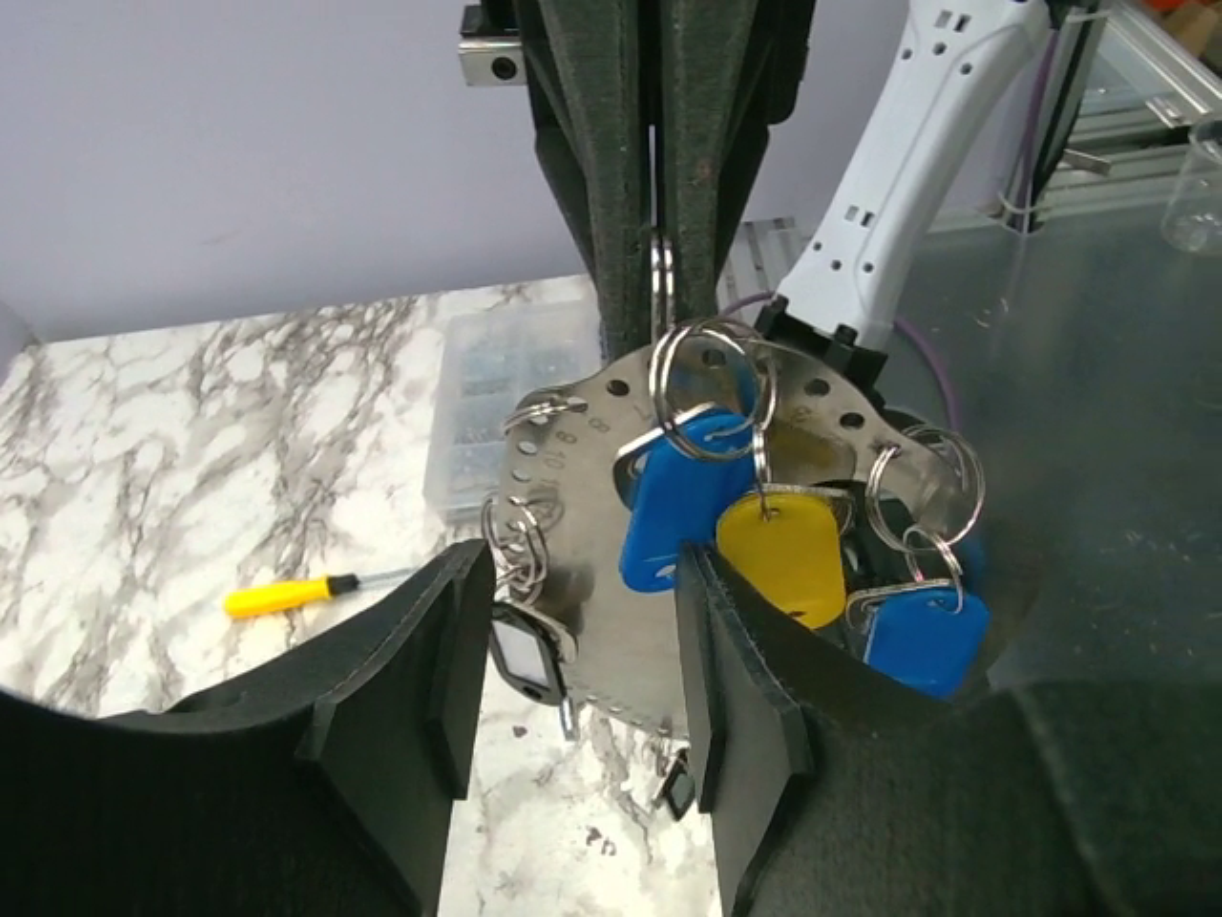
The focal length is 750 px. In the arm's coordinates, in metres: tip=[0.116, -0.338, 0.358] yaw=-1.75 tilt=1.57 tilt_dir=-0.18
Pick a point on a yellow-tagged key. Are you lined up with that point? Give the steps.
Yellow-tagged key: at (787, 549)
Spot straight below the gripper: (592, 589)
Offset right in the picture ≈ 0.039 m
Offset up in the picture ≈ -0.008 m, after correcting for the viewing angle (in raw pixels, the point is above the landing spot)
Picture right, in the arm's axes = (cos(yaw), sin(yaw)) = (cos(-1.75), sin(-1.75)) = (-0.178, -0.984)
Picture up, in the arm's axes = (-sin(yaw), cos(yaw)) = (0.984, -0.178)
Move = offset right × picture right + offset up × picture up = 0.039 × (-0.178, -0.984) + (-0.008) × (0.984, -0.178) = (-0.015, -0.037) m
New position = tip + move = (0.116, -0.338) + (-0.015, -0.037) = (0.101, -0.375) m
Length of the move = √((-0.015)² + (-0.037)²) = 0.040 m
Lined up (within 0.02 m)? 0.040 ≥ 0.02, so no
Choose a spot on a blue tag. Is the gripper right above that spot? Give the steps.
Blue tag: at (923, 644)
Spot straight below the gripper: (592, 589)
Offset right in the picture ≈ 0.065 m
Offset up in the picture ≈ -0.015 m
Picture right, in the arm's axes = (cos(yaw), sin(yaw)) = (cos(-1.75), sin(-1.75)) = (-0.178, -0.984)
Picture up, in the arm's axes = (-sin(yaw), cos(yaw)) = (0.984, -0.178)
Move = offset right × picture right + offset up × picture up = 0.065 × (-0.178, -0.984) + (-0.015) × (0.984, -0.178) = (-0.026, -0.061) m
New position = tip + move = (0.116, -0.338) + (-0.026, -0.061) = (0.090, -0.399) m
Length of the move = √((-0.026)² + (-0.061)²) = 0.066 m
Lined up (within 0.02 m)? 0.066 ≥ 0.02, so no
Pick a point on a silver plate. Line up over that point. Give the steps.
Silver plate: at (825, 438)
Spot straight below the gripper: (592, 589)
Offset right in the picture ≈ 0.046 m
Offset up in the picture ≈ 0.003 m
Picture right, in the arm's axes = (cos(yaw), sin(yaw)) = (cos(-1.75), sin(-1.75)) = (-0.178, -0.984)
Picture up, in the arm's axes = (-sin(yaw), cos(yaw)) = (0.984, -0.178)
Move = offset right × picture right + offset up × picture up = 0.046 × (-0.178, -0.984) + 0.003 × (0.984, -0.178) = (-0.005, -0.046) m
New position = tip + move = (0.116, -0.338) + (-0.005, -0.046) = (0.111, -0.384) m
Length of the move = √((-0.005)² + (-0.046)²) = 0.046 m
Already lined up (within 0.02 m)? 0.046 ≥ 0.02, so no
